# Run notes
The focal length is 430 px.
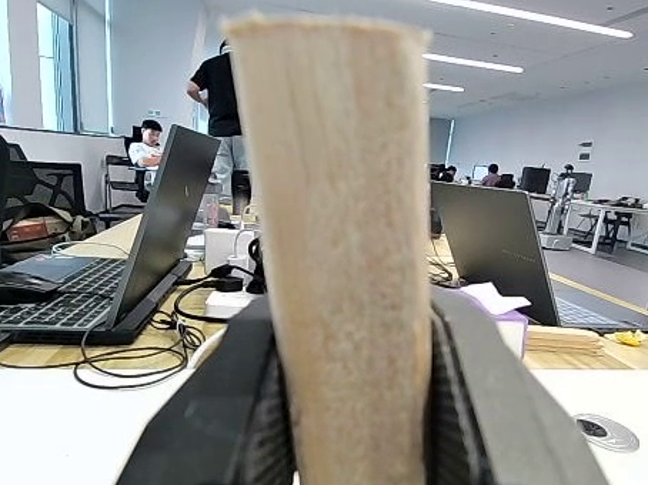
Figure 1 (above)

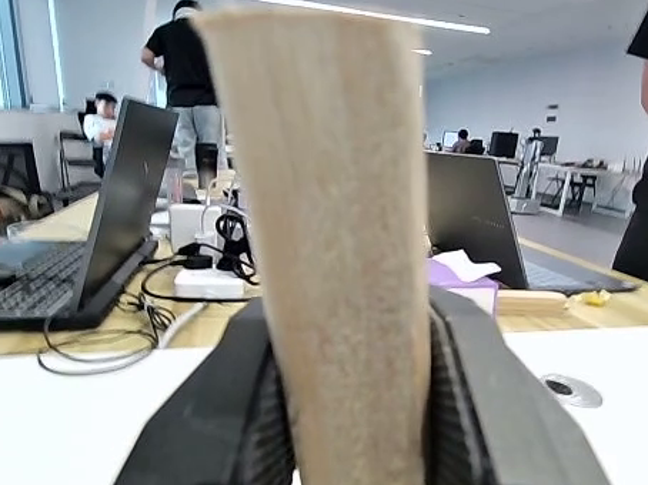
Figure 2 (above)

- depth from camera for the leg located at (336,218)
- 5.9 centimetres
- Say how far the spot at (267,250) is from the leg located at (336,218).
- 1.1 centimetres
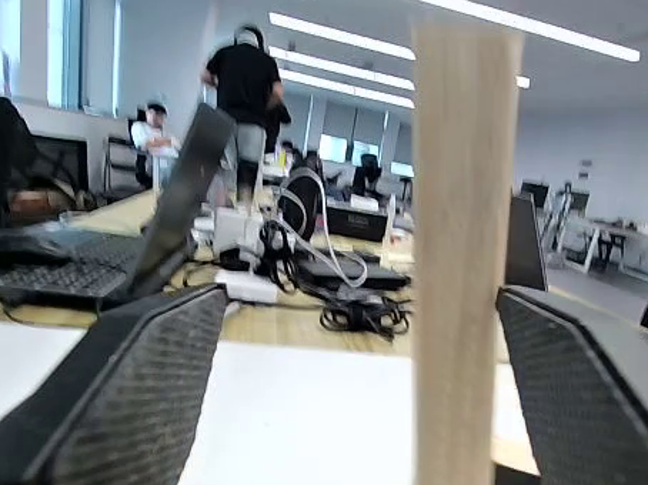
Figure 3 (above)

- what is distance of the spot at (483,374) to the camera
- 10.2 centimetres
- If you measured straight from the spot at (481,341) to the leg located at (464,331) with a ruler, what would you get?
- 0.5 centimetres
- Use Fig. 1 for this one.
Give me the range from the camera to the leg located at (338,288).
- 6.1 centimetres
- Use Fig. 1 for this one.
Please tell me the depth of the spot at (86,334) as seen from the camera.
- 46.8 centimetres
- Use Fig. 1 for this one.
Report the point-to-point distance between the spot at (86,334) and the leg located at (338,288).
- 48.5 centimetres
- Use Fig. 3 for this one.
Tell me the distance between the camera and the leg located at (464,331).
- 10.2 centimetres
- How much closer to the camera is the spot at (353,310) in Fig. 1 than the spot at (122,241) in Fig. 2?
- 56.2 centimetres
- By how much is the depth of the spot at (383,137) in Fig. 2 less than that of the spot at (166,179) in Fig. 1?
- 50.8 centimetres
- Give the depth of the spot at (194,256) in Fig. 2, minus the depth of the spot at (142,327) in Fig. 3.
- 57.2 centimetres
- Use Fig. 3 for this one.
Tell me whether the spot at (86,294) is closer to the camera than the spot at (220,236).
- Yes
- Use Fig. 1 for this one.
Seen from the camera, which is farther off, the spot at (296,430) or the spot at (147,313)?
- The spot at (147,313)
